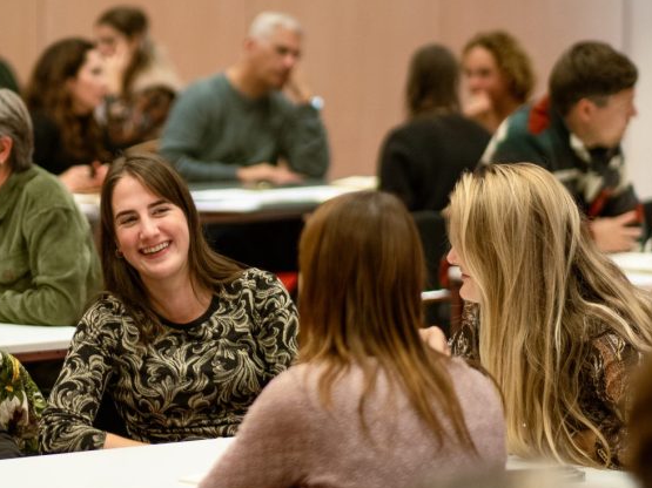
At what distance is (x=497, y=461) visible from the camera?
8.63ft

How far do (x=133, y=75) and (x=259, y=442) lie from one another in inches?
281

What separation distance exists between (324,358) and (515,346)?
0.81m

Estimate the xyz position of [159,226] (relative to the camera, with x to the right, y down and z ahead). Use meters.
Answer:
(-0.36, -0.04, 3.70)

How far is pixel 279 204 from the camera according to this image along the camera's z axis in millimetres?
7195

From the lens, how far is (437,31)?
11.0 m

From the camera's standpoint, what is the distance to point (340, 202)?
2.60 meters

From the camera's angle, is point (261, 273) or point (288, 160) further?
point (288, 160)

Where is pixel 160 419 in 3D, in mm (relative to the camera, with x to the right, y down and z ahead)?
(-357, 380, 3712)

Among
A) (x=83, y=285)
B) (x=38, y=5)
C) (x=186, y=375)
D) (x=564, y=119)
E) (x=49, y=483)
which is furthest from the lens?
(x=38, y=5)

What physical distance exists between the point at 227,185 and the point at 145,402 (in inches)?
170

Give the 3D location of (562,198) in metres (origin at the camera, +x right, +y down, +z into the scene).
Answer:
(0.45, -0.09, 3.33)

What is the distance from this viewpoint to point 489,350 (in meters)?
3.32

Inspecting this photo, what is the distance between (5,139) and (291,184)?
322 centimetres

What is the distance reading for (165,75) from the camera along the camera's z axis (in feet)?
31.0

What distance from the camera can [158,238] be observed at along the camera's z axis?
3.69m

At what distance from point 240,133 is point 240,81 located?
0.83 feet

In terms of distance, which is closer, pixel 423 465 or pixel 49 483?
pixel 423 465

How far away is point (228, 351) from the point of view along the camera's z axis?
146 inches

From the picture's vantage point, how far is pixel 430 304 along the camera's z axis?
6.79 m

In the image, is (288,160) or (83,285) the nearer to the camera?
(83,285)

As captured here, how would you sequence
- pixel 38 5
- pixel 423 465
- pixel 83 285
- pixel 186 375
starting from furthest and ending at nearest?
pixel 38 5 → pixel 83 285 → pixel 186 375 → pixel 423 465

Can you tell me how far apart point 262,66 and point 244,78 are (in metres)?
0.12
